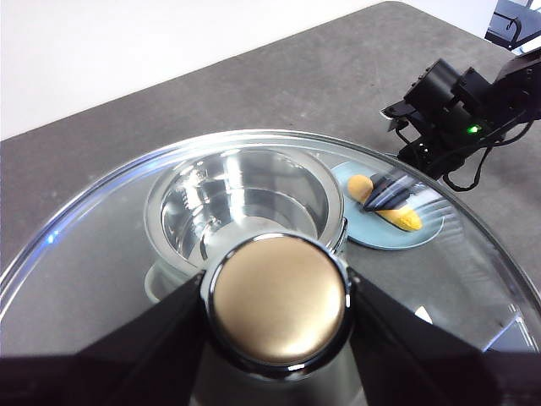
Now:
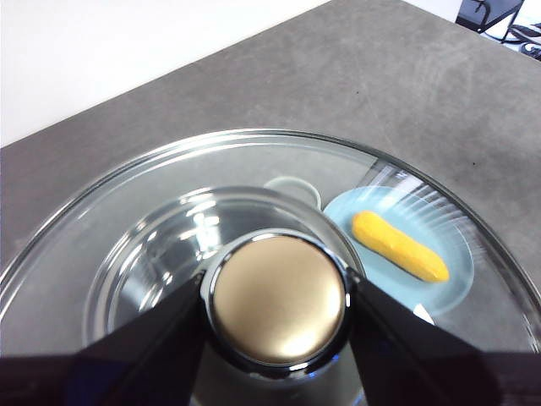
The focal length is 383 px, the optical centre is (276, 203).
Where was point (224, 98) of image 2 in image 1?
[257, 84]
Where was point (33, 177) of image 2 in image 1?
[103, 134]
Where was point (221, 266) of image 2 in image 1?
moved
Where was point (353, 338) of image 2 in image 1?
on the gripper
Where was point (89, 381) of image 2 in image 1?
on the gripper
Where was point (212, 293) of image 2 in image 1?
moved
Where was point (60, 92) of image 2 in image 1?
[128, 71]
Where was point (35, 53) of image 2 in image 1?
[113, 38]
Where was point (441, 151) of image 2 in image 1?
hidden
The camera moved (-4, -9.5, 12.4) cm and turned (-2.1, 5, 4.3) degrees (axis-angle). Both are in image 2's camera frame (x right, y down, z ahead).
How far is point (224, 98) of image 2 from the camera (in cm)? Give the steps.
Match in image 1: (257, 84)
Lens distortion: small
With the camera's turn undone = (257, 84) rotated by (2.1, -5, -4.3) degrees = (213, 70)
Shift in y = 70 − 98 = -28 px
Pixels from centre = 70 − 203 = -133 px
Depth = (focal length × move down − pixels from centre × move ahead) / shift = (383 × (-9.5) − (-133) × 12.4) / (-28) = (-3638.5 − (-1649.2)) / (-28) = -1989.3 / (-28) = 71.0 cm
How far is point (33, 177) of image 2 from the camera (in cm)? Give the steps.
Match in image 1: (103, 134)
Lens distortion: small
With the camera's turn undone = (103, 134) rotated by (2.1, -5, -4.3) degrees = (54, 131)
Shift in y = 131 − 177 = -46 px
Pixels from centre = 131 − 203 = -72 px
Depth = (focal length × move down − pixels from centre × move ahead) / shift = (383 × (-9.5) − (-72) × 12.4) / (-46) = (-3638.5 − (-892.8)) / (-46) = -2745.7 / (-46) = 59.7 cm
